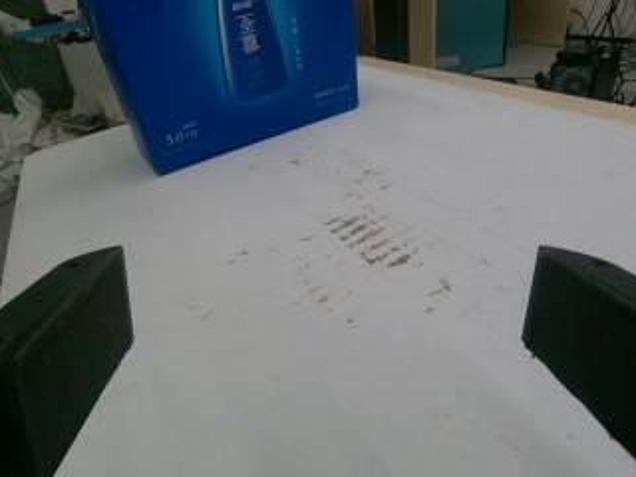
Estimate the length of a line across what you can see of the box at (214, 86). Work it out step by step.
Real size ≈ 25.6 cm
Opposite edges: (116, 86), (356, 86)
Apparent size = 356 - 116 = 240 px
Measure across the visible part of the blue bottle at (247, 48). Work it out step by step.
Real size ≈ 5.6 cm
Opposite edges: (224, 51), (279, 44)
Apparent size = √((279 - 224)² + (51 - 44)²) = 55 px
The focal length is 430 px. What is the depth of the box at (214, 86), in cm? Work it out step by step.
Depth = focal length · real size / apparent size = 430 · 25.6 / 240 = 45.9 cm
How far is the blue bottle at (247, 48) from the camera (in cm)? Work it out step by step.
Depth = focal length · real size / apparent size = 430 · 5.6 / 55 = 43.8 cm
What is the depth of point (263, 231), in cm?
31.5
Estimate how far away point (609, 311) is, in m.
0.075
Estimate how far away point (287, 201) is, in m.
0.347
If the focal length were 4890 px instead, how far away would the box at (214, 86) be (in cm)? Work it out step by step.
Depth = focal length · real size / apparent size = 4890 · 25.6 / 240 = 521.6 cm
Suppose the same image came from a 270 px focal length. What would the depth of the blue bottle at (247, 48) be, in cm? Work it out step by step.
Depth = focal length · real size / apparent size = 270 · 5.6 / 55 = 27.5 cm
